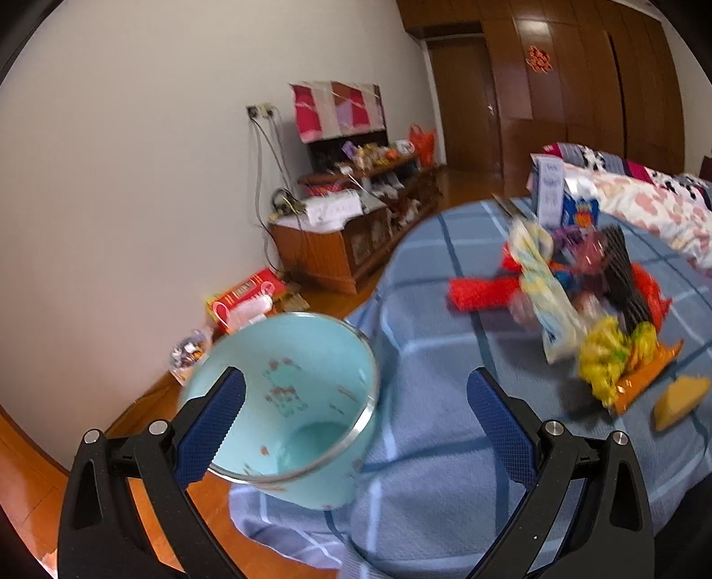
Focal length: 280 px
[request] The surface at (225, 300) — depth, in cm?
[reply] approximately 113.5 cm
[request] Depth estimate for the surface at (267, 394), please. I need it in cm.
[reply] approximately 38.4 cm
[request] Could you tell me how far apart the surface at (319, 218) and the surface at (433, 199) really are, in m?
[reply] approximately 1.400 m
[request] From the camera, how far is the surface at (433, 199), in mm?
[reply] approximately 2224 mm
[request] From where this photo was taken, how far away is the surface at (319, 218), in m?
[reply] approximately 1.188 m
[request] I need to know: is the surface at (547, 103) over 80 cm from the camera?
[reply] yes
